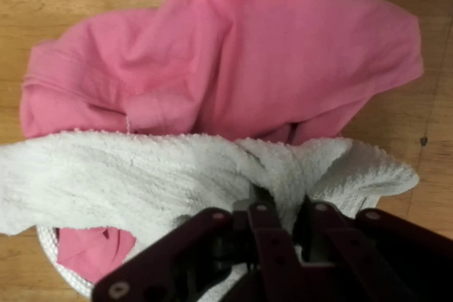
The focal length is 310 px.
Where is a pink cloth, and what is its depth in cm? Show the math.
Position in the image: (264, 69)
Opposite edges: (28, 71), (422, 71)
Apparent size = 422 - 28 = 394 px
True size ≈ 21.2 cm
Distance from the camera = focal length × true size / apparent size = 310 × 21.2 / 394 = 16.7 cm
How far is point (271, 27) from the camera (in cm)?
15.8
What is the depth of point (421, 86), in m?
0.197
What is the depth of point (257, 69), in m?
0.168
